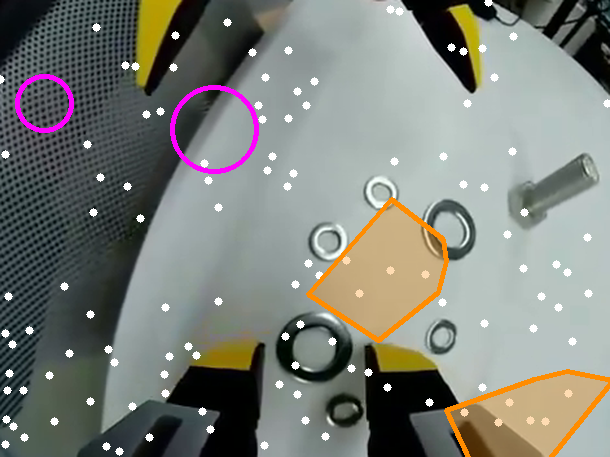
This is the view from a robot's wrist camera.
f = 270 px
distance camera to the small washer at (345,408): 4.6 inches
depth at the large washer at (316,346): 4.9 inches
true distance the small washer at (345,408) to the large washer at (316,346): 1.5 inches
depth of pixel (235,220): 5.5 inches
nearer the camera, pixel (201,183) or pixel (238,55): Pixel (201,183)
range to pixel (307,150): 6.0 inches
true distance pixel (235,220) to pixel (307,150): 2.2 inches
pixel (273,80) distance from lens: 6.6 inches
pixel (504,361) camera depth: 4.7 inches
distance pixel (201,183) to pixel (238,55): 4.7 inches
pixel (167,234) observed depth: 5.4 inches
